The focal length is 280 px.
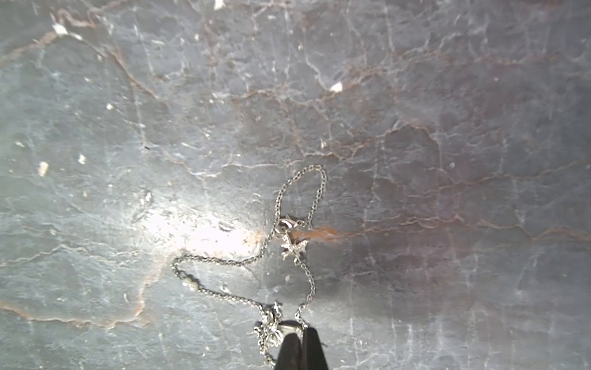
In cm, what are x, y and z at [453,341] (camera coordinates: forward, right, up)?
(12.9, 7.6, -7.0)

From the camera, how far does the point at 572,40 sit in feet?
0.344

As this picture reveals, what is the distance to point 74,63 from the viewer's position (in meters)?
0.119

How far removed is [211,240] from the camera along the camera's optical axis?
12.8 cm

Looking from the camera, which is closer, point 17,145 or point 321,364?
point 321,364

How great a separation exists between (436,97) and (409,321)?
9.4 cm

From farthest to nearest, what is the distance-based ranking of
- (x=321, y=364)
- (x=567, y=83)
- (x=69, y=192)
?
(x=69, y=192) → (x=567, y=83) → (x=321, y=364)

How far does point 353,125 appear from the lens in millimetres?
116

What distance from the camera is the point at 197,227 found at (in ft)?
0.419

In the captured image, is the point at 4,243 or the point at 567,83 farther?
the point at 4,243

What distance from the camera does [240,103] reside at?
0.385 ft

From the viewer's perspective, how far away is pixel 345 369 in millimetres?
135

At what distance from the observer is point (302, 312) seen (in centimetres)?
13.2

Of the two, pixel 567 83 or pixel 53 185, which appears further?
pixel 53 185

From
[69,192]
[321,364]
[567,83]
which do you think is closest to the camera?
[321,364]

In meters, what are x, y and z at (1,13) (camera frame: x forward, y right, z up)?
(0.118, -0.120, 0.065)

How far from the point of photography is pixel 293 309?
5.18 inches

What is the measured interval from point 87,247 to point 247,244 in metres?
0.078

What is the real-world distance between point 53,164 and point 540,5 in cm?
20.7

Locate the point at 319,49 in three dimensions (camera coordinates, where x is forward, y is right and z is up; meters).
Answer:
(0.112, 0.010, 0.049)

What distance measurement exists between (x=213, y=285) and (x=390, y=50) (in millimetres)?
122

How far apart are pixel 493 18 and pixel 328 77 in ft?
0.210

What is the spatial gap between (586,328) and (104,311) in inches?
9.07
